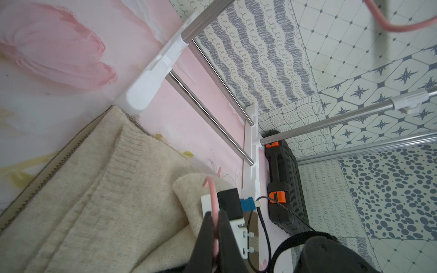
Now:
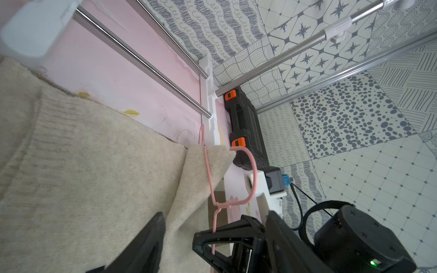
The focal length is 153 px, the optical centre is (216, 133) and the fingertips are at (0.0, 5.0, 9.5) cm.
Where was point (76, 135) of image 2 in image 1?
[137, 170]
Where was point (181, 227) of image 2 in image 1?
out of view
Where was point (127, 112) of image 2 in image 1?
[185, 153]
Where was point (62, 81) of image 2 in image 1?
[145, 123]
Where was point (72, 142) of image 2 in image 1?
[133, 176]
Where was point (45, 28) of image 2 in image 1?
[150, 88]
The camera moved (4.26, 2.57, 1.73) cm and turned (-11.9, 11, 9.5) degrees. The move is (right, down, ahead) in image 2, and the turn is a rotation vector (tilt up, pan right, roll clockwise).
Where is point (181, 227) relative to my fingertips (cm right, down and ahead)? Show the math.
Match in image 1: out of view, so can't triangulate
Estimated depth ≈ 25.7 cm
Right of the camera ≈ -5.9 cm
Down from the camera ≈ 14.9 cm
From the fingertips = (right, down, depth) − fingertips = (-5.9, 14.9, 25.7) − (0.0, 5.0, 9.5) = (-5.9, 9.9, 16.2) cm
Would the fingertips close on that exact spot? no
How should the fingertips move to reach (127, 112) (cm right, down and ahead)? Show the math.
Match in image 1: (185, 153)
Lens distortion: small
With the camera's turn undone = (185, 153) rotated by (11.9, -11, -9.5) degrees = (155, 129)
Parallax in x = 155 − 127 = 28 px
Pixels from centre = 155 − 216 = -61 px
Depth = (focal length × move right − pixels from centre × move ahead) / parallax = (153 × 4.26 − (-61) × 1.73) / 28 = (651.78 − (-105.53)) / 28 = 757.31 / 28 = 27.0 cm
Right of the camera ≈ -15.5 cm
Down from the camera ≈ -3.4 cm
From the fingertips = (right, down, depth) − fingertips = (-15.5, -3.4, 27.0) − (0.0, 5.0, 9.5) = (-15.5, -8.4, 17.5) cm
Would the fingertips close on that exact spot? no
